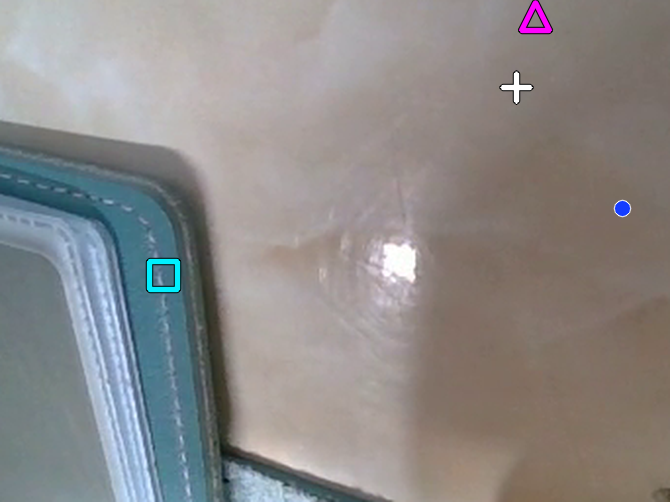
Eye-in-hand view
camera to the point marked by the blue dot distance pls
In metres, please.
0.066 m or so.
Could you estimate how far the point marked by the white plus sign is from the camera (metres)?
About 0.067 m.
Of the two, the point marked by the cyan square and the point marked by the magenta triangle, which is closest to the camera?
Pretty sure it's the point marked by the magenta triangle.
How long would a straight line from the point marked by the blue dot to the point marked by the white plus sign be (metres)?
I'd say 0.014 m.
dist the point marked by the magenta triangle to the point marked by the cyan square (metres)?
I'd say 0.051 m.
